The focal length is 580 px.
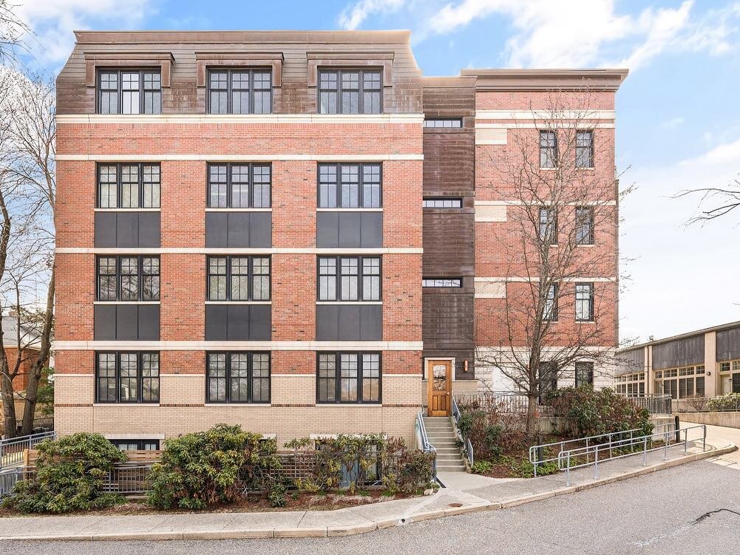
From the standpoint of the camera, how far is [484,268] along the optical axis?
24.5m

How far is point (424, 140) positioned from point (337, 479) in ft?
47.4

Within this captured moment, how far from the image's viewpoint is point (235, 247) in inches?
748

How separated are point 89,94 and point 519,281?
1735 centimetres

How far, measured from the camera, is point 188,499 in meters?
14.0

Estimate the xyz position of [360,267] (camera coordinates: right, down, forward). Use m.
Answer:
(-0.34, -0.35, 19.39)

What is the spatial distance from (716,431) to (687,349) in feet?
45.0

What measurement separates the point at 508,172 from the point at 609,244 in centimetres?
507

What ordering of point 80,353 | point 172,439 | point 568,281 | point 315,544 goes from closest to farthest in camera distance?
point 315,544 < point 172,439 < point 80,353 < point 568,281

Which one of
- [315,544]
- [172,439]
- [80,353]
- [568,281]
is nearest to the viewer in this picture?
[315,544]

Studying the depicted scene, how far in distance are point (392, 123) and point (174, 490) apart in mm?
12866

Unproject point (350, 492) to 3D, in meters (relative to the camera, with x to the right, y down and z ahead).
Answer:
(-0.53, 5.56, 15.00)

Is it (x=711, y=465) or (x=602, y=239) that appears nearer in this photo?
(x=711, y=465)

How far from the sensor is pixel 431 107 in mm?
23981

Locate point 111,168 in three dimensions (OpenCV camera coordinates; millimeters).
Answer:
(-8657, -3665, 19017)

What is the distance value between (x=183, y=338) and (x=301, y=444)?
5.87 m

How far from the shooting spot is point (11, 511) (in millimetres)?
14079

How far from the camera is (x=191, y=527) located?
12.3 m

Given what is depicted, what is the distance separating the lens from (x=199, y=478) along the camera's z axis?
13995mm

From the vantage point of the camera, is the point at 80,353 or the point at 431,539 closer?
the point at 431,539

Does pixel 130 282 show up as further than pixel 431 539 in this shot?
Yes

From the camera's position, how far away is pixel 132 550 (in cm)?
1103

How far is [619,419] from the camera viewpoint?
20709 millimetres
